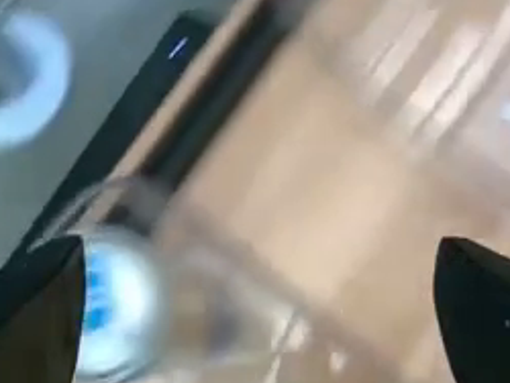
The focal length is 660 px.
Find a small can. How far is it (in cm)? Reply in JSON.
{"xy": [115, 310], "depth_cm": 34.1}
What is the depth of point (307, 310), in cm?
32.7
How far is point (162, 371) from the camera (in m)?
0.34
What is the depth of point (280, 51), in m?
0.36
